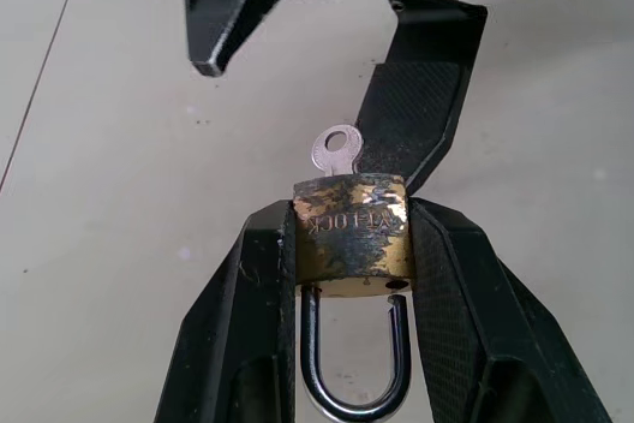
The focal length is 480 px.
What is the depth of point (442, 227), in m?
0.079
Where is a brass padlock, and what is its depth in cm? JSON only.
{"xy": [352, 238], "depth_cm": 9.1}
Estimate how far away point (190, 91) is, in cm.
27.0
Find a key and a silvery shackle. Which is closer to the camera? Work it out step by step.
Key: at (334, 149), depth: about 11.0 cm
Silvery shackle: at (356, 415), depth: about 8.0 cm
Compare the depths: 8.0 < 11.0
Closer: silvery shackle
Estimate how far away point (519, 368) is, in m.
0.058
